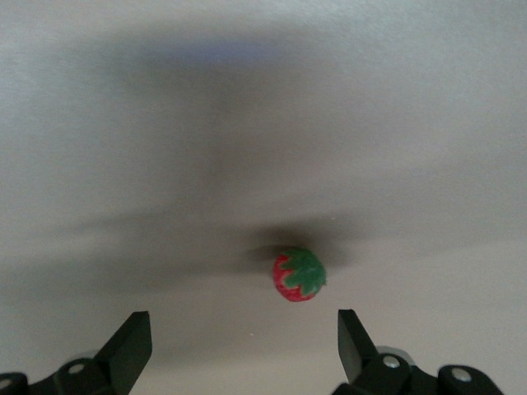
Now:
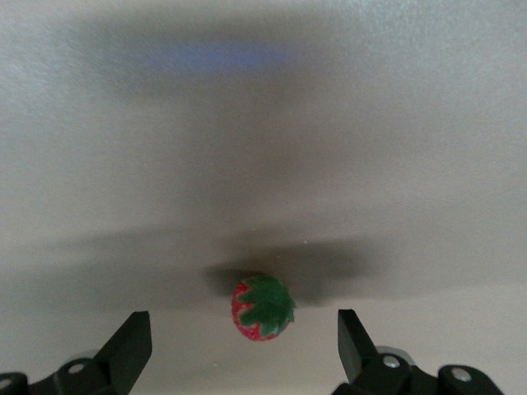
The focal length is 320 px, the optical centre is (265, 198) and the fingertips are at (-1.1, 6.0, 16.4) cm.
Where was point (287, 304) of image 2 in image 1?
[321, 269]
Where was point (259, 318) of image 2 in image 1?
[300, 280]
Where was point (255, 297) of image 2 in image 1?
[295, 264]
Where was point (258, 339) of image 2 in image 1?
[298, 299]
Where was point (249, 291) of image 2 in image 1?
[290, 260]
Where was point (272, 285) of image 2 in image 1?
[308, 254]
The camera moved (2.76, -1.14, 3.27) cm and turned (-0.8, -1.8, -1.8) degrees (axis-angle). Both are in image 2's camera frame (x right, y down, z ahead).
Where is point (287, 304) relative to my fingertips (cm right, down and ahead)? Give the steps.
Same point in image 1: (321, 269)
Lens distortion: small
Corrected for the turn = (321, 269) rotated by (0.8, 1.8, 1.8) degrees = (329, 267)
Parallax in x = 329 − 287 = 42 px
Pixels from centre = 329 − 265 = 64 px
Depth = (focal length × move right − pixels from centre × move ahead) / parallax = (320 × 2.76 − 64 × 3.27) / 42 = (883.2 − 209.28) / 42 = 673.92 / 42 = 16.0 cm
Right of the camera = (x − centre x) × depth / focal length = (287 − 265) × 16.0 / 320 = 1.1 cm
Down from the camera = (y − centre y) × depth / focal length = (304 − 198) × 16.0 / 320 = 5.3 cm
From the fingertips = (right, down, depth) − fingertips = (1.1, 5.3, 16.0) − (-1.1, 6.0, 16.4) = (2.2, -0.7, -0.4) cm
Between the fingers? maybe
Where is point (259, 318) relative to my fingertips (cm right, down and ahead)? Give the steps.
Same point in image 1: (300, 280)
Lens distortion: small
Corrected for the turn = (300, 280) rotated by (0.8, 1.8, 1.8) degrees = (308, 277)
Parallax in x = 308 − 259 = 49 px
Pixels from centre = 308 − 265 = 43 px
Depth = (focal length × move right − pixels from centre × move ahead) / parallax = (320 × 2.76 − 43 × 3.27) / 49 = (883.2 − 140.61) / 49 = 742.59 / 49 = 15.2 cm
Right of the camera = (x − centre x) × depth / focal length = (259 − 265) × 15.2 / 320 = -0.3 cm
Down from the camera = (y − centre y) × depth / focal length = (318 − 198) × 15.2 / 320 = 5.7 cm
From the fingertips = (right, down, depth) − fingertips = (-0.3, 5.7, 15.2) − (-1.1, 6.0, 16.4) = (0.8, -0.3, -1.2) cm
Between the fingers? yes
